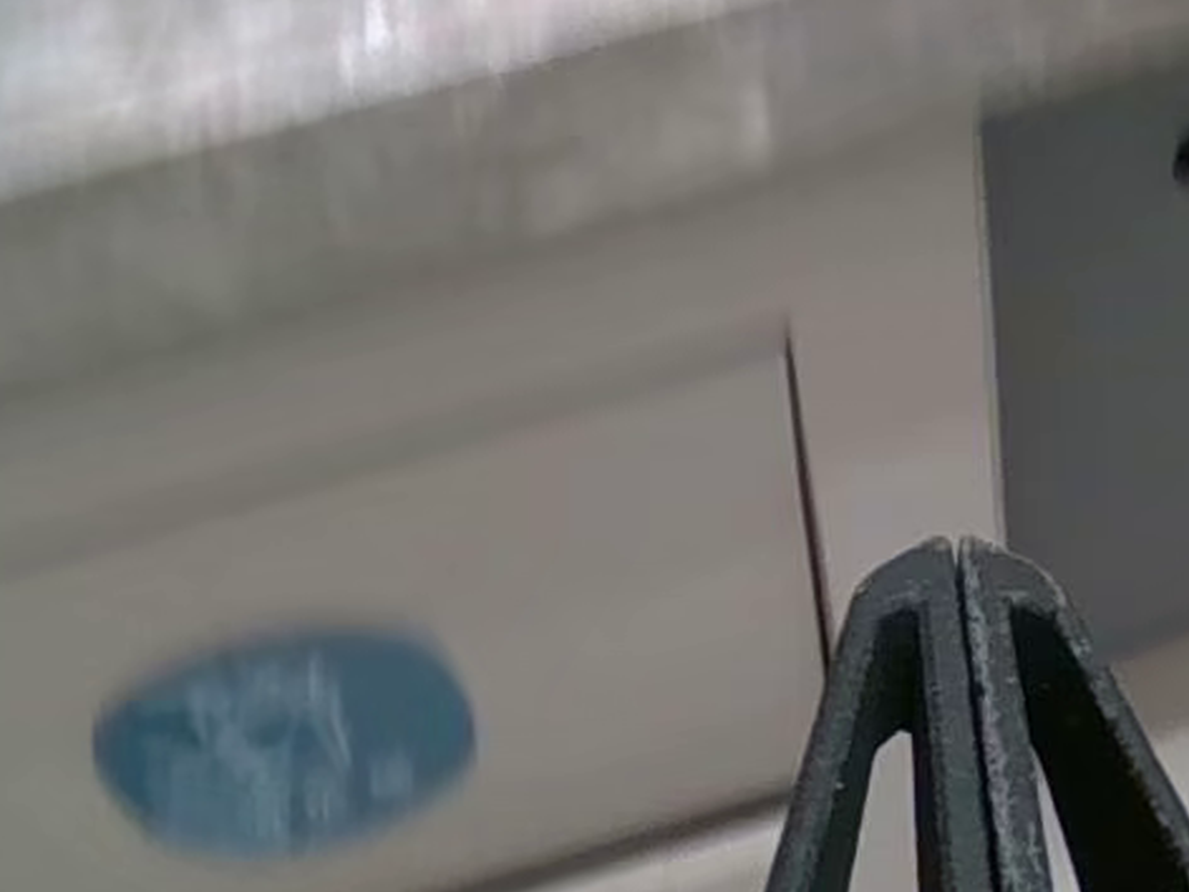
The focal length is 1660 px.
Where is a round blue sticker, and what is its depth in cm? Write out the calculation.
Pixel: (290, 744)
Edge pixels: (112, 789), (467, 701)
Size in the image = √((467 − 112)² + (789 − 701)²) = 366 px
Physical size ≈ 9.9 cm
Depth = focal length × physical size / size in the image = 1660 × 9.9 / 366 = 44.9 cm
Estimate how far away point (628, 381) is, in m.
0.406
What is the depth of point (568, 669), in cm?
48.3
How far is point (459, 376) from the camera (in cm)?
38.8
